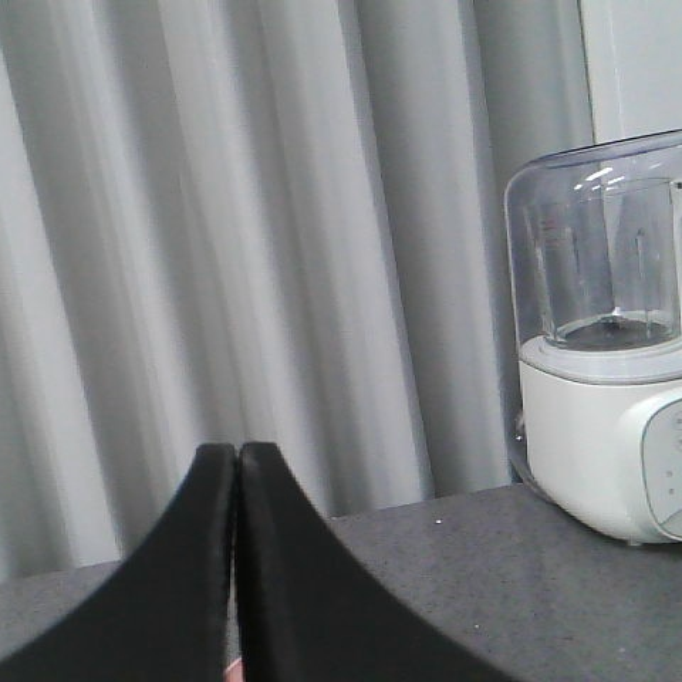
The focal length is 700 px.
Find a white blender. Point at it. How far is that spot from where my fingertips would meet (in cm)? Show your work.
Where the fingertips would meet: at (239, 496), depth ≈ 12.0 cm
White blender: at (634, 472), depth ≈ 61.0 cm
Forward = object depth − fingertip depth = 61.0 − 12.0 = 49.0 cm
Right of the fingertips ≈ 33.8 cm
Down from the fingertips ≈ 10.0 cm
Distance = √(forward² + right² + down²) = √(49.0² + 33.8² + 10.0²) = 60.4 cm
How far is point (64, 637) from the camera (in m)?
0.065
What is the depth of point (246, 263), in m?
0.791
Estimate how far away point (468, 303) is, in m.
0.832
